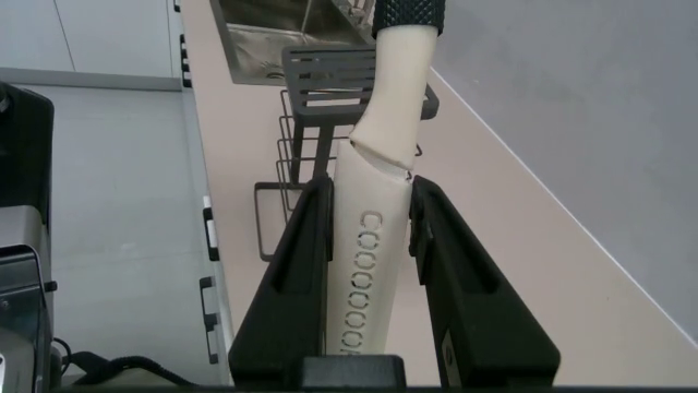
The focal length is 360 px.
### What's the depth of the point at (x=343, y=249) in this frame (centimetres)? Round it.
12 centimetres

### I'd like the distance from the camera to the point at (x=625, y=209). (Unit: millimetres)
555 millimetres

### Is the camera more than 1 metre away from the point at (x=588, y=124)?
No

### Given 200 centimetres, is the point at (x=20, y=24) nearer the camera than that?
Yes

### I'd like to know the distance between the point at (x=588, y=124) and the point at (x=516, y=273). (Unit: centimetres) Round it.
34 centimetres

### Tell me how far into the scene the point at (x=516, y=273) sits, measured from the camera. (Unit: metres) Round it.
0.43 metres

